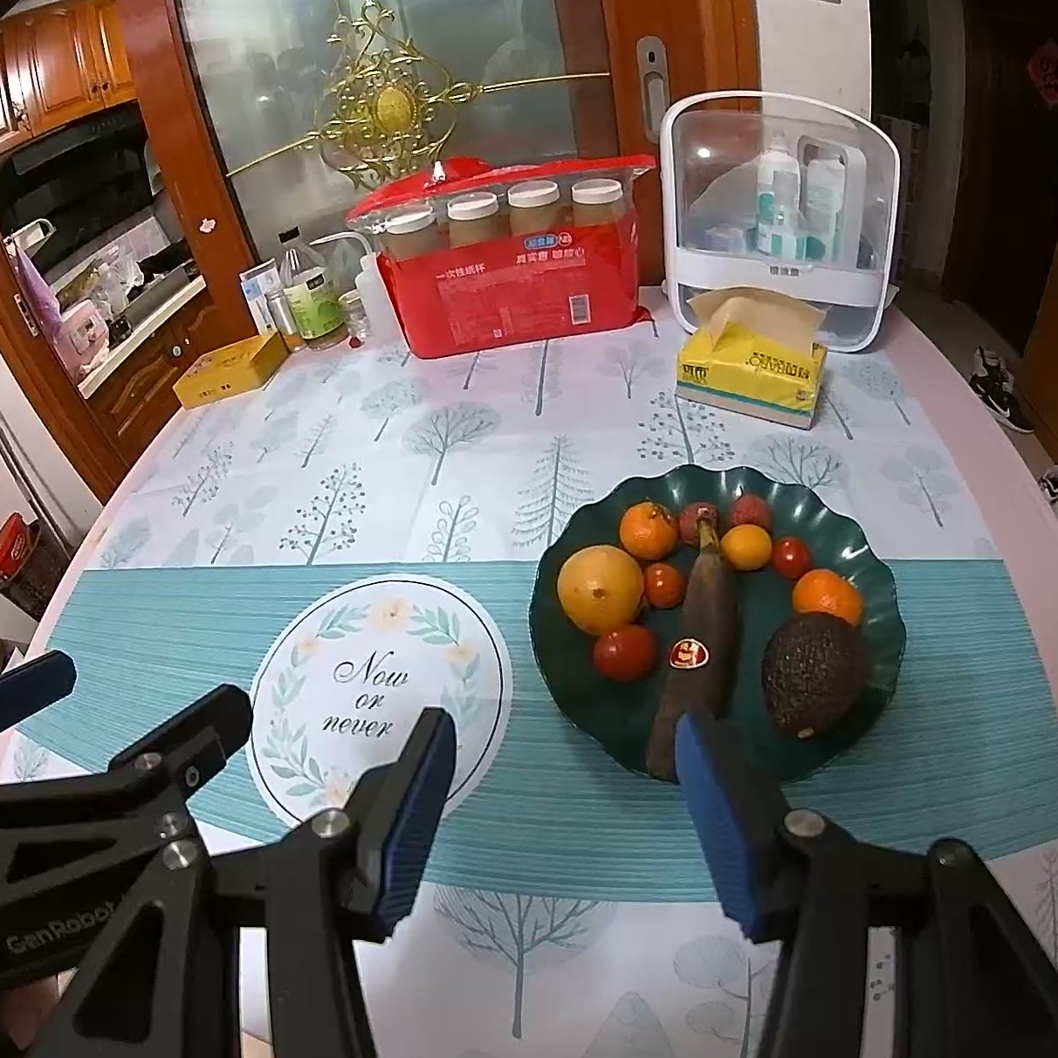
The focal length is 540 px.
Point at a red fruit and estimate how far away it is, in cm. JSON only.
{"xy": [623, 656], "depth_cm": 30.2}
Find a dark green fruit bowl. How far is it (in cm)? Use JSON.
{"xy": [614, 714], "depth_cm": 29.5}
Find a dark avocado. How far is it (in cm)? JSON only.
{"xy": [813, 659], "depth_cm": 25.4}
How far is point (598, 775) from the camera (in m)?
0.289
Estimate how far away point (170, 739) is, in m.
0.098
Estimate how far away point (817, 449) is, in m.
0.429
